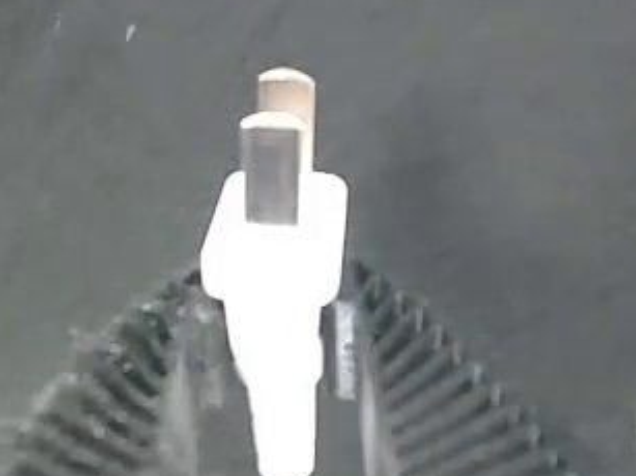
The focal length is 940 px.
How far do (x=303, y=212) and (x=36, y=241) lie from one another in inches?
2.39

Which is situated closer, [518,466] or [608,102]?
[518,466]

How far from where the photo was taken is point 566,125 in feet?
0.545

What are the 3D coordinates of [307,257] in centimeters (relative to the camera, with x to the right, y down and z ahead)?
(-0.1, 0.2, 11.7)

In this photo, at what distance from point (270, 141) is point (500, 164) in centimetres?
6.9

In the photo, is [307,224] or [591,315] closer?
[307,224]

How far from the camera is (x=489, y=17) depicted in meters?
0.157

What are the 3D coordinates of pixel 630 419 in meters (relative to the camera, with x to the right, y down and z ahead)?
(0.062, 0.036, 0.189)

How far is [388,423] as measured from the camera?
0.097 meters

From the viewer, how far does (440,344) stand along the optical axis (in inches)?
4.23

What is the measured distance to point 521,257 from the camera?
0.173 meters

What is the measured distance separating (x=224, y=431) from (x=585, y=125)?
0.281ft

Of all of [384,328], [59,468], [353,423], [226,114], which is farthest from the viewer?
[353,423]

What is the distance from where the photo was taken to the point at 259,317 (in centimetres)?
11.7

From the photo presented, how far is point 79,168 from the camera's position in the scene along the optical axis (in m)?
0.156

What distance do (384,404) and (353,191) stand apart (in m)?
0.069

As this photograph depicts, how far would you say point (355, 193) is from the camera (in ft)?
0.539

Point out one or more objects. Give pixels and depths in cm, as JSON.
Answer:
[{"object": "plug", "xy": [276, 226], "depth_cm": 11.5}]
